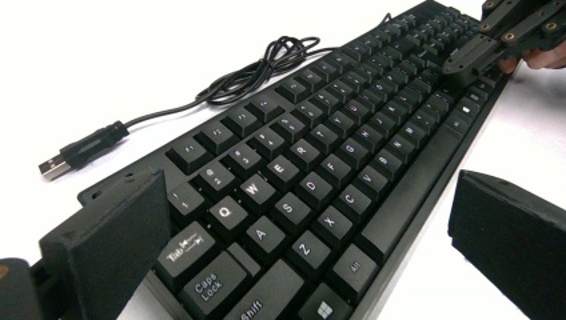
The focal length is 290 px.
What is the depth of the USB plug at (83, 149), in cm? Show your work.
Actual size ≈ 1.2 cm
Opposite edges: (79, 141), (89, 160)
Size in the image = sqrt((89 - 79)^2 + (160 - 141)^2) = 21 px
Distance = focal length * actual size / size in the image = 290 * 1.2 / 21 = 16.6 cm
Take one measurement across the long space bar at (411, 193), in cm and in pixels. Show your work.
Actual size ≈ 1.6 cm
Opposite edges: (398, 185), (422, 200)
Size in the image = sqrt((422 - 398)^2 + (200 - 185)^2) = 28 px
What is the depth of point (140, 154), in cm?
17.1
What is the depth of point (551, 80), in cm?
30.6
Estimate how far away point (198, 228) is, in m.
0.127
